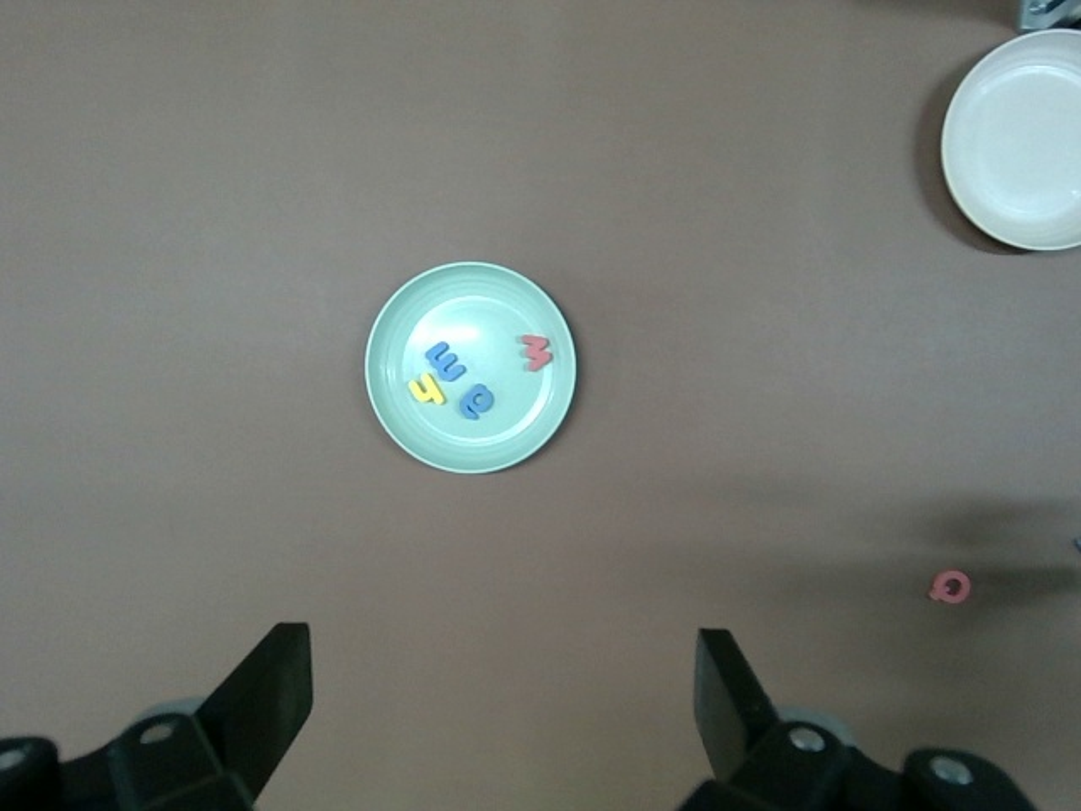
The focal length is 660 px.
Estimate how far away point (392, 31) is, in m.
0.625
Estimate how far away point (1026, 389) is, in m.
0.640
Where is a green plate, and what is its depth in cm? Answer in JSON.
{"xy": [470, 372], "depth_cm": 63.5}
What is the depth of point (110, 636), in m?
0.661
